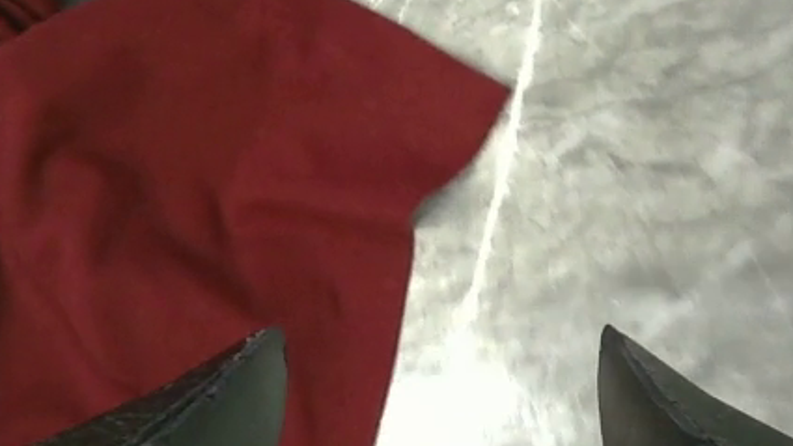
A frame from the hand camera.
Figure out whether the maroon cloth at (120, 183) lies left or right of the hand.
Left.
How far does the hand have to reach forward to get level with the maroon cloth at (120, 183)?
10.2 cm.
